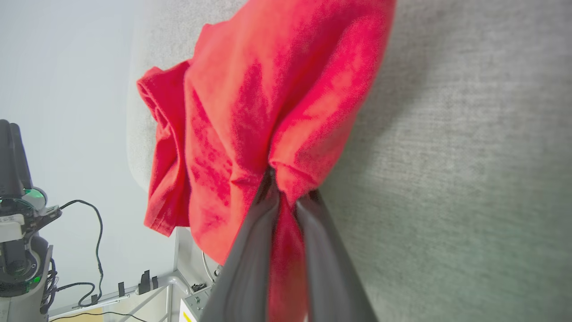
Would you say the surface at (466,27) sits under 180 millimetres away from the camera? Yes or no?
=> yes
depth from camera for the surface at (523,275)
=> roughly 73 millimetres
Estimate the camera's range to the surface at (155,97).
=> roughly 144 millimetres
